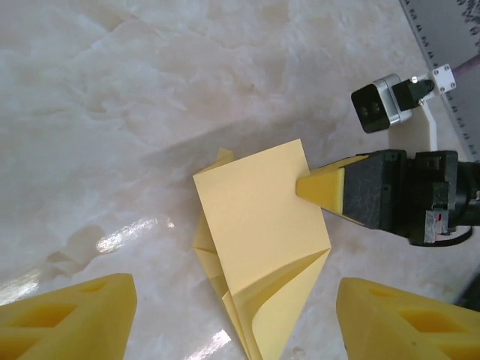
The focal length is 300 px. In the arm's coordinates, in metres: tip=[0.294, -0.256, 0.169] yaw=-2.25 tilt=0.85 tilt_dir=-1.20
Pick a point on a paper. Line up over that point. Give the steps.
Paper: pixel (262, 241)
Spot straight below the gripper: (136, 271)
Error right in the picture ≈ 0.086 m
Error up in the picture ≈ 0.023 m
Picture right, in the arm's axes = (cos(yaw), sin(yaw)) = (cos(-2.25), sin(-2.25)) = (-0.628, -0.778)
Picture up, in the arm's axes = (-sin(yaw), cos(yaw)) = (0.778, -0.628)
Move = error right · picture right + error up · picture up = 0.086 · (-0.628, -0.778) + 0.023 · (0.778, -0.628) = (-0.036, -0.081) m
Goal = tip + move = (0.294, -0.256) + (-0.036, -0.081) = (0.258, -0.337) m
Length of the move = √((-0.036)² + (-0.081)²) = 0.089 m
Lined up before moving (within 0.02 m)? 0.089 ≥ 0.02, so no
